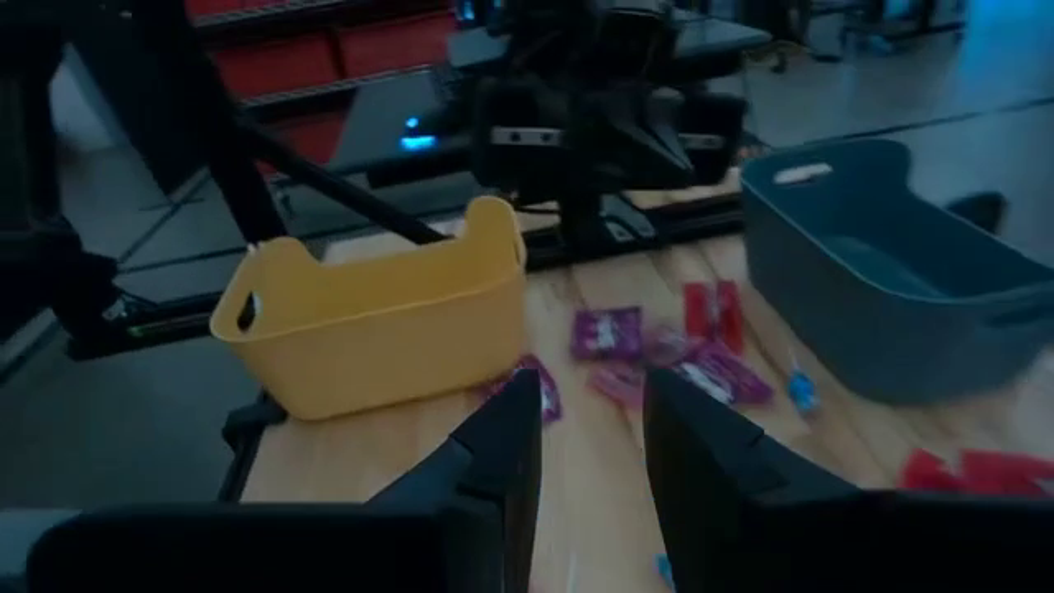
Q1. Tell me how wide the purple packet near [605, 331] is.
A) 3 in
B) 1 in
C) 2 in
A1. A

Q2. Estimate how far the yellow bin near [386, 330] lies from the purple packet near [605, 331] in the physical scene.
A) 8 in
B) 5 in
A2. A

